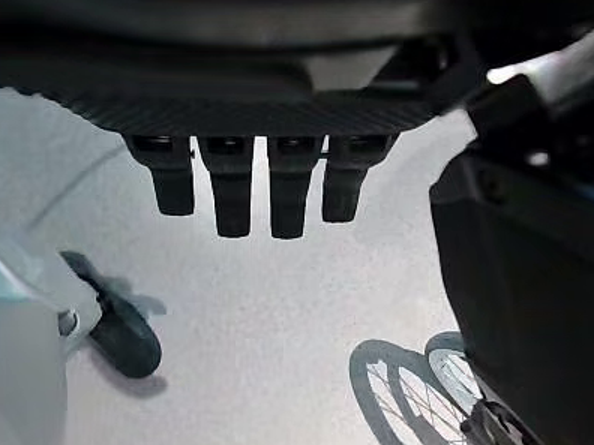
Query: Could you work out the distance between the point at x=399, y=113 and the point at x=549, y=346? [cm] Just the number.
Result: 6.2
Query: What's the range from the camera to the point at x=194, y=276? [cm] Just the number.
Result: 58.3
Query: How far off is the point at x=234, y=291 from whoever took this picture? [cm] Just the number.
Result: 59.6
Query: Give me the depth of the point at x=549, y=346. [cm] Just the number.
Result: 9.5
